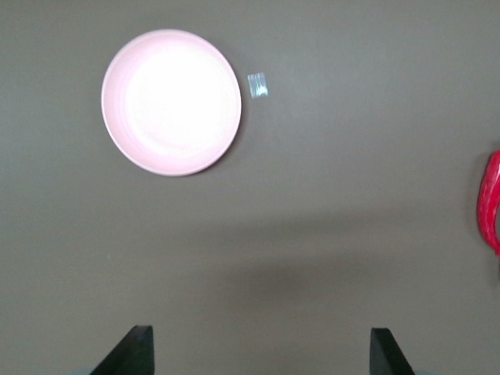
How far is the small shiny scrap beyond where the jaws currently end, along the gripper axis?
around 38.3 cm
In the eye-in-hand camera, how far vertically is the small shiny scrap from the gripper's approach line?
up 18.8 cm
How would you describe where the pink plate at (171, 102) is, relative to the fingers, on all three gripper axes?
left 15.8 cm; up 16.5 cm; forward 38.3 cm
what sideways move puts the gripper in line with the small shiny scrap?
left 3.2 cm
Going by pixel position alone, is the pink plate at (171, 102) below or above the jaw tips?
above
